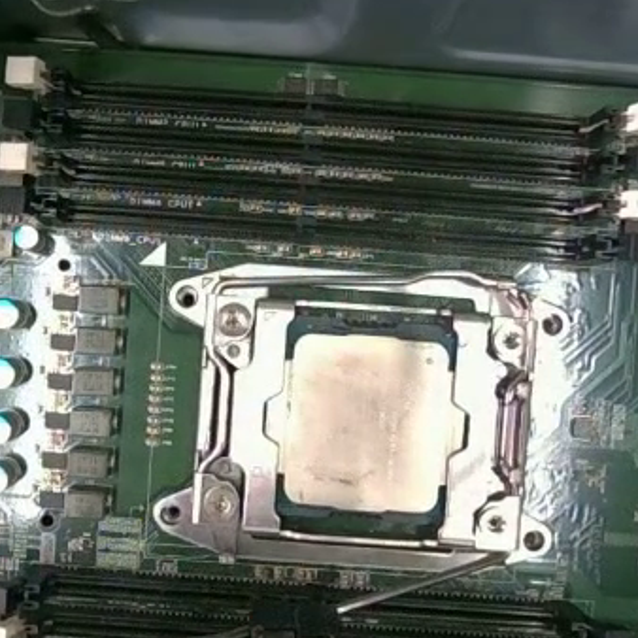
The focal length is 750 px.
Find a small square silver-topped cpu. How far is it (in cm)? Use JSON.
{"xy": [369, 397], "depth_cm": 18.7}
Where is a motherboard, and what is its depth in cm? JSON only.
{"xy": [193, 336], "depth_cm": 19.5}
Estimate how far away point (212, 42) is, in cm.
19.2
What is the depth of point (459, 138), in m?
0.19
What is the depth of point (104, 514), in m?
0.19
